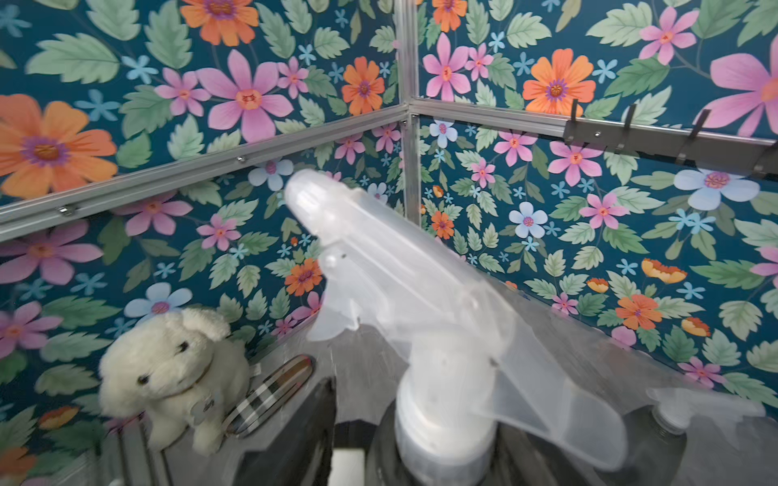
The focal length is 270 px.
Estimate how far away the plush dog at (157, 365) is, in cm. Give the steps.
Physical span ≈ 20.6 cm
Edge pixels: (112, 343), (234, 405)
Apparent span = √((234 − 112)² + (405 − 343)²) = 137 px
Depth = focal length × physical span / apparent span = 270 × 20.6 / 137 = 40.6 cm
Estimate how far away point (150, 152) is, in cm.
39.2
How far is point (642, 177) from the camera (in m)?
0.46
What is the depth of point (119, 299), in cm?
42.5
